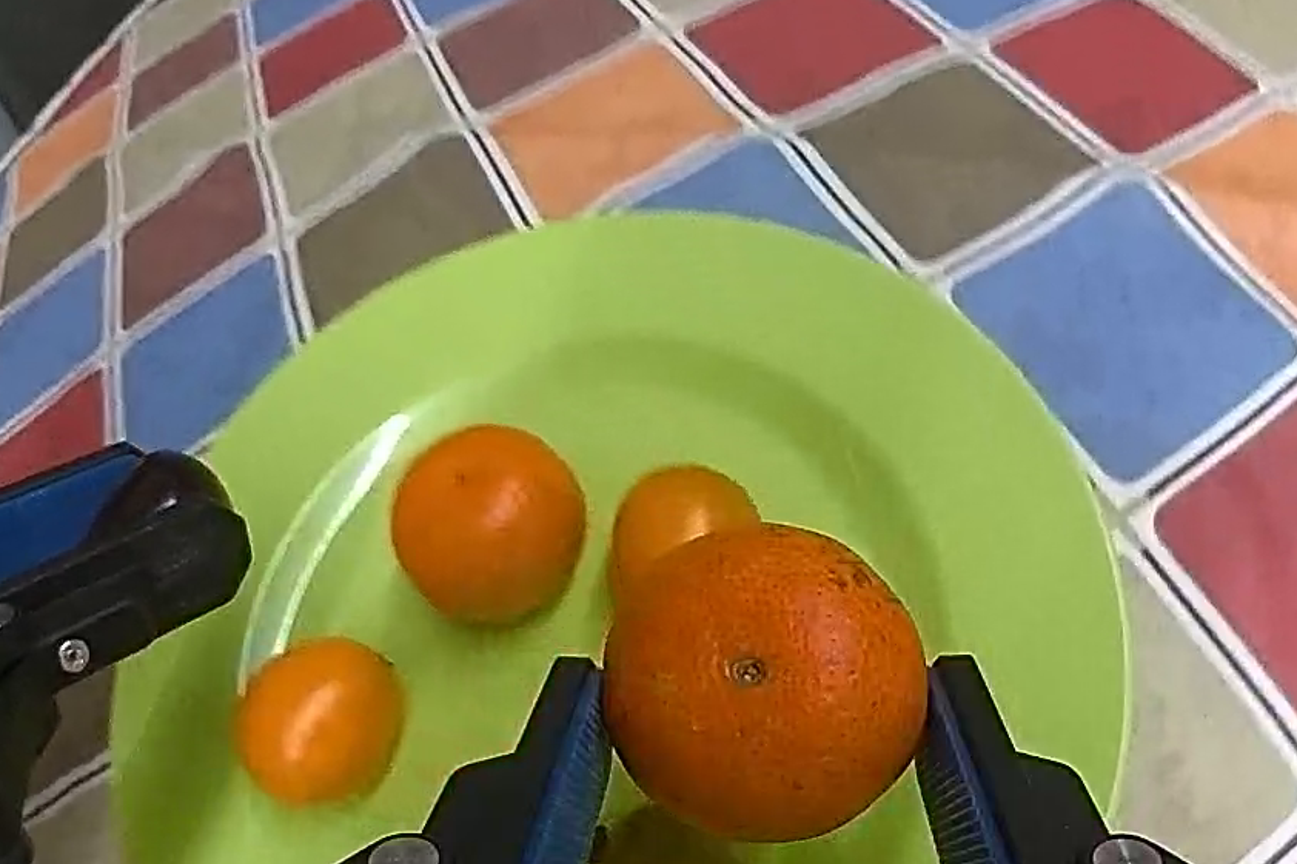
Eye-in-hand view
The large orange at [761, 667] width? The large orange at [761, 667]: about 0.037 m.
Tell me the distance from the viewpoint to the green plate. 0.220 m, roughly.
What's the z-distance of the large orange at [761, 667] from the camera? It's about 0.099 m away.
